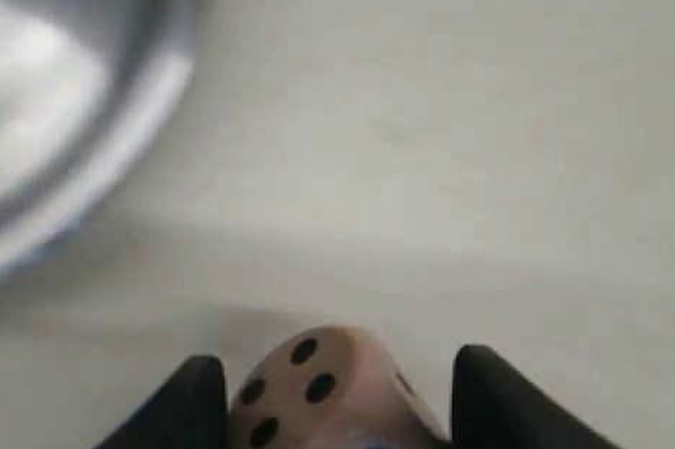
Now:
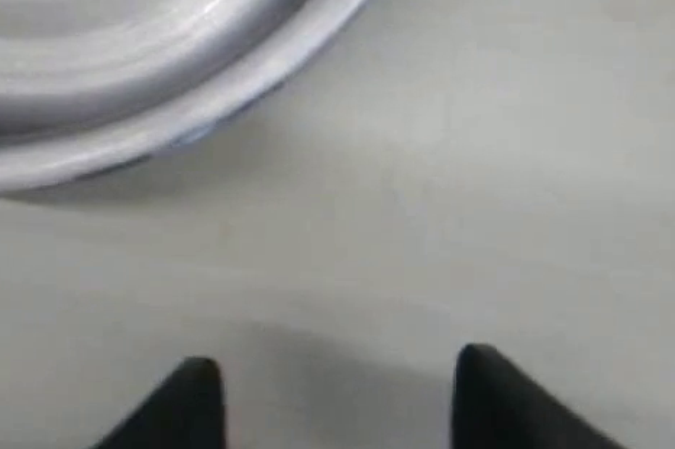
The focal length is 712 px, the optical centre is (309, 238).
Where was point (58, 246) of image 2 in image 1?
out of view
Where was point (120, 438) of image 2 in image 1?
on the gripper
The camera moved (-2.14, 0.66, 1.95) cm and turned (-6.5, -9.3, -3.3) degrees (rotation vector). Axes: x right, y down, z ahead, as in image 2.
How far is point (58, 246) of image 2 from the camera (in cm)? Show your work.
Same point in image 1: out of view, so can't triangulate
Depth by eye ≈ 16.4 cm
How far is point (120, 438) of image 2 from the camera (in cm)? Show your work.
Same point in image 1: it moves with the camera, so can't triangulate
Depth by eye ≈ 8.9 cm
